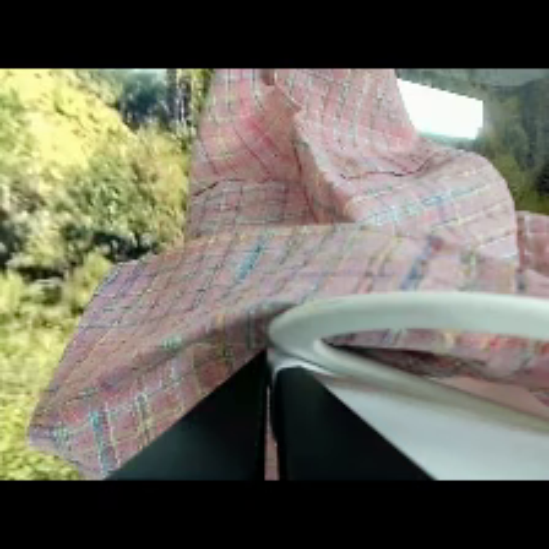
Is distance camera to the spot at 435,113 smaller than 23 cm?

No.

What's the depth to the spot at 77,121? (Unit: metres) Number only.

0.258

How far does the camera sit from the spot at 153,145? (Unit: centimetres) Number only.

27.8

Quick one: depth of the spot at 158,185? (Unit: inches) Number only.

11.0

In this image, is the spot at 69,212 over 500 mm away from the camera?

No.

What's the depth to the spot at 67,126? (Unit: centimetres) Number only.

25.6

